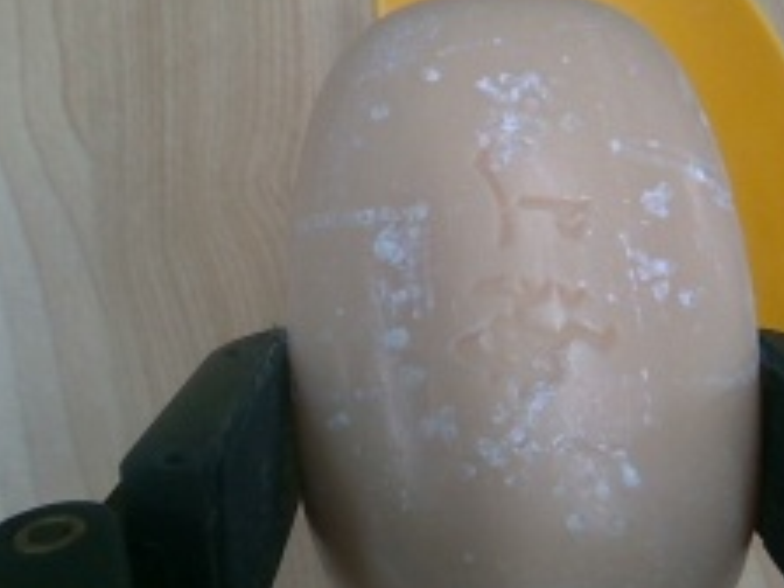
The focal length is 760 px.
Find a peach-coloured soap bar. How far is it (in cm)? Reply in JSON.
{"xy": [523, 327], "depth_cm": 7.4}
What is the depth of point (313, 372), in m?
0.082
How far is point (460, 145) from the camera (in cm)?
7.8
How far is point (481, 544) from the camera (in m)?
0.075
